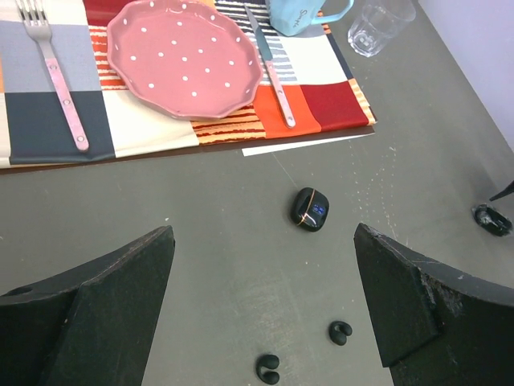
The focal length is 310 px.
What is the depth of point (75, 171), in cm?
31.9
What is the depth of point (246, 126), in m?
0.41
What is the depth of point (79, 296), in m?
0.07
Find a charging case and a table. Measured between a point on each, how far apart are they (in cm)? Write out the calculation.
Charging case: at (309, 209), depth ≈ 37.7 cm
Table: at (121, 202), depth ≈ 32.4 cm
Difference across the image ≈ 20.3 cm
Depth difference = 37.7 - 32.4 = 5.3 cm
Distance = sqrt(difference across the image^2 + depth difference^2) = sqrt(20.3^2 + 5.3^2) = 21.0 cm
